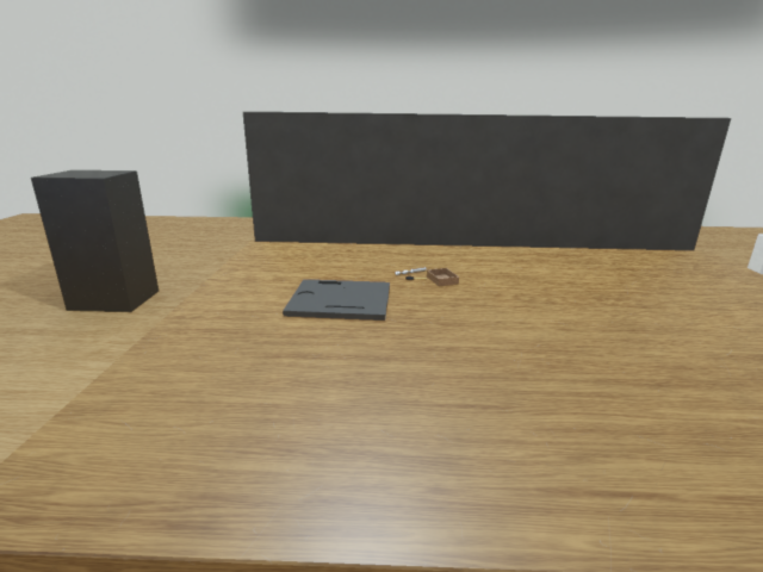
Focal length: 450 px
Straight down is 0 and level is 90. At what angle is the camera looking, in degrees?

69°

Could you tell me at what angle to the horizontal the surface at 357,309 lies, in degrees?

3°

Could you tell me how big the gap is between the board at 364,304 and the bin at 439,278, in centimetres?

10.7cm

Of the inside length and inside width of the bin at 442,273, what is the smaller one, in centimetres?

4.8cm

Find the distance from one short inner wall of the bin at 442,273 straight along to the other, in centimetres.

6.2cm

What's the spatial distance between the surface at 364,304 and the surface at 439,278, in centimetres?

25.1cm

